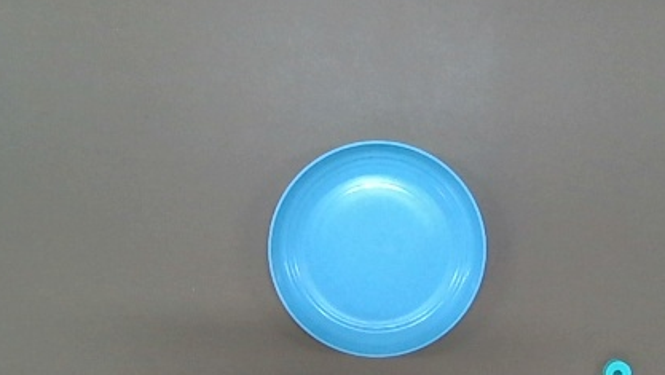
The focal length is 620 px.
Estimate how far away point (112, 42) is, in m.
0.58
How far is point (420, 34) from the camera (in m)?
0.58
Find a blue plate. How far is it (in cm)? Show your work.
Position in the image: (377, 232)
Edges: (268, 249), (485, 249)
Size in the image = 485 - 268 = 217 px
Physical size ≈ 19.8 cm
Distance = focal length * physical size / size in the image = 620 * 19.8 / 217 = 56.6 cm
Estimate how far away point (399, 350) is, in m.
0.57
